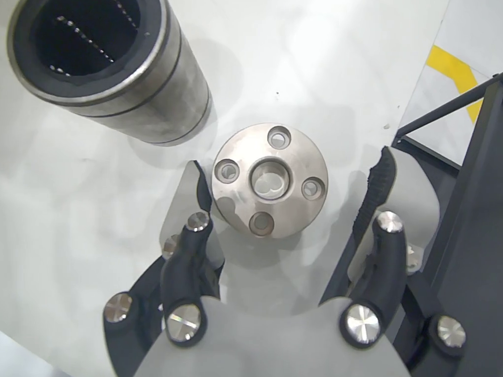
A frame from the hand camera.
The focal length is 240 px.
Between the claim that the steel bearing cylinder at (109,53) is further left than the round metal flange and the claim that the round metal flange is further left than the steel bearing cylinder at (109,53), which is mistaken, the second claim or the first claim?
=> the second claim
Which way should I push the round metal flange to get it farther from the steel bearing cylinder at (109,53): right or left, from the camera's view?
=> right
